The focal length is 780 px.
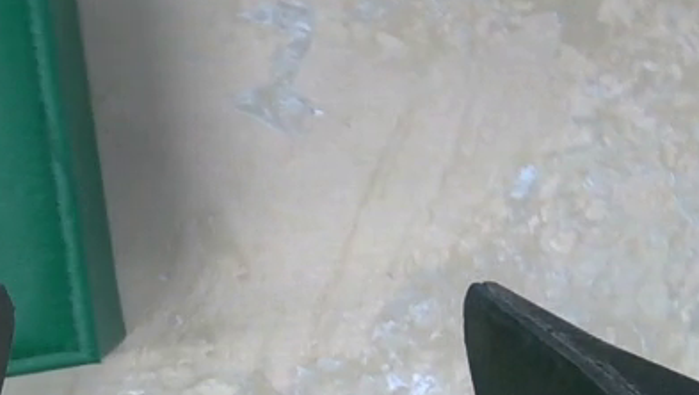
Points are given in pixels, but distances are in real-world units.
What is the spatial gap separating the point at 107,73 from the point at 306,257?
11.4 centimetres

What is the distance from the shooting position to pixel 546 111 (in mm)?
351

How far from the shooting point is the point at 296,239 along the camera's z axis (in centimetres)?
32.6

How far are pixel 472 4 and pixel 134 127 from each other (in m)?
0.156

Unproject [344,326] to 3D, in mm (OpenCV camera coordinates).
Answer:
(-3, 54, 326)

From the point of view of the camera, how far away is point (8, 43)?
226 millimetres

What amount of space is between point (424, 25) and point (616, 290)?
0.463 ft

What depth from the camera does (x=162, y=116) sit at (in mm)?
320

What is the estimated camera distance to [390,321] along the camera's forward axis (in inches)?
13.00

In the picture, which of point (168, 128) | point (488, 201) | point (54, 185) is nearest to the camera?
point (54, 185)

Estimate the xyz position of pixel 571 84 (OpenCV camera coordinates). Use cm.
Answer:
(9.5, -4.9, 35.4)

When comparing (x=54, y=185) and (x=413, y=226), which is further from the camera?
(x=413, y=226)

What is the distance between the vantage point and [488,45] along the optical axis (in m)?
0.349

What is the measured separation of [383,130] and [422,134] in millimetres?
17

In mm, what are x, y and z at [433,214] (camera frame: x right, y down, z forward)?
(34, 7, 338)

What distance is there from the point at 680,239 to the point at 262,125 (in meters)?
0.189

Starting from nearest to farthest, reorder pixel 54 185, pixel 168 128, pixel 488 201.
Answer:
pixel 54 185 → pixel 168 128 → pixel 488 201

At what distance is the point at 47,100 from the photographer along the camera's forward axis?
227mm

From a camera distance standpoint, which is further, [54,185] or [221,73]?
[221,73]

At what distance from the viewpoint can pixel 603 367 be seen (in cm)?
10.5

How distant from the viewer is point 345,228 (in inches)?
13.00

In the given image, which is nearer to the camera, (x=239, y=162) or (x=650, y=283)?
(x=239, y=162)

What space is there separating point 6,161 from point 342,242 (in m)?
0.149
